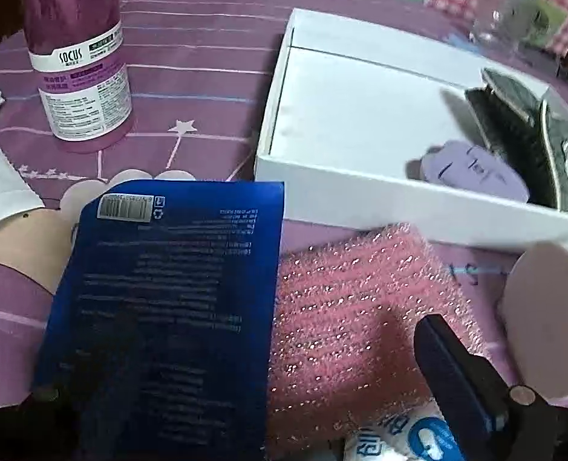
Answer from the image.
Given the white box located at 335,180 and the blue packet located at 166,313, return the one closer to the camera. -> blue packet
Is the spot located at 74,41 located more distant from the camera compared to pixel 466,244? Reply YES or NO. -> NO.
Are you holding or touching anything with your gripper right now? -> I can't tell for sure, but the dark blue packet is right by my left finger and may be touching it.
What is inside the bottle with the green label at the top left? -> The bottle's label is white and purple, not green.
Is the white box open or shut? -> Open at the top
